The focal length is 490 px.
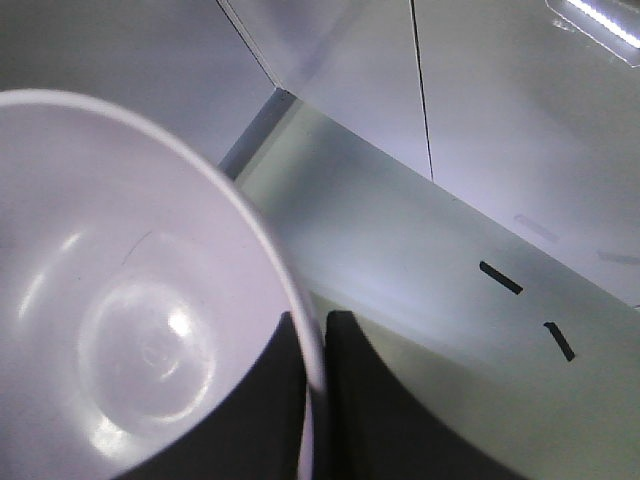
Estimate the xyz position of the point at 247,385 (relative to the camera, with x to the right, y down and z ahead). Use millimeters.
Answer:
(-12, 27, 83)

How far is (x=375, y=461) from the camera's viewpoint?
6.2 cm

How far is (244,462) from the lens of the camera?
0.06 m

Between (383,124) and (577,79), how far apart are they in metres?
0.49

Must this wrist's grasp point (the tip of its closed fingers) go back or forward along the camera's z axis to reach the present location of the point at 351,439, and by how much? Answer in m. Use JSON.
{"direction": "back", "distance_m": 0.048}

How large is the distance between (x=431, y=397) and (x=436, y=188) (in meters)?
0.45

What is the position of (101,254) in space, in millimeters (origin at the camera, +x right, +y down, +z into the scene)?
(-67, 10, 153)

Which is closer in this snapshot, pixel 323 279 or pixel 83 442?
pixel 83 442

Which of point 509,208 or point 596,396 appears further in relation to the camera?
point 596,396

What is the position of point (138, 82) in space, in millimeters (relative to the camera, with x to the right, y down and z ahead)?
(-314, -244, 859)

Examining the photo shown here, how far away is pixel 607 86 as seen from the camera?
399 mm

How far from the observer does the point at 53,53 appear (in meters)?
0.74

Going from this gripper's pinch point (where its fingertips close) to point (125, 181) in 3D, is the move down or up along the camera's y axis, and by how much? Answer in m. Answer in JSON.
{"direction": "up", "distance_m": 0.042}

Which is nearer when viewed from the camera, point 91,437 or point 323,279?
point 91,437

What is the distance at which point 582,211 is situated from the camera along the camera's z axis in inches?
26.40

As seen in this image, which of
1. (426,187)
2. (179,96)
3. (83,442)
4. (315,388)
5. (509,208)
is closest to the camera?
(315,388)

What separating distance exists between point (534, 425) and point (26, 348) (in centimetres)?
105.3

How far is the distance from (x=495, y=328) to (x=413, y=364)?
0.19 m

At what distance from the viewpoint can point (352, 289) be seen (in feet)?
3.67

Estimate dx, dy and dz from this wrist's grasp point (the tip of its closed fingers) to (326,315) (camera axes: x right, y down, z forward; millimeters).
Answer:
(14, 178, 996)

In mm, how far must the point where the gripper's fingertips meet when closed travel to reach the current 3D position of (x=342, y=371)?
32

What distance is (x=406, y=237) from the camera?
3.678ft

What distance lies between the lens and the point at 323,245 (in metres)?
1.16

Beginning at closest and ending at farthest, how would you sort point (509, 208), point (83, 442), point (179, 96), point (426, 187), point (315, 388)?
point (315, 388) < point (83, 442) < point (509, 208) < point (179, 96) < point (426, 187)

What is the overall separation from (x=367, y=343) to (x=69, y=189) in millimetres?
95

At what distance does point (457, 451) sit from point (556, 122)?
1.663ft

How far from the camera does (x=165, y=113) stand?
0.94 m
